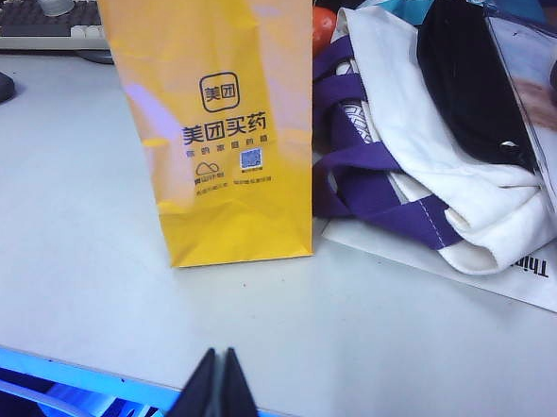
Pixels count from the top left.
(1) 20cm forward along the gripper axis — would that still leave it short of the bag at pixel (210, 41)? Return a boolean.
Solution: false
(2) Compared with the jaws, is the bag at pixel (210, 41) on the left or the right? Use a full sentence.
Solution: Compared with the jaws, the bag at pixel (210, 41) is off to the left.
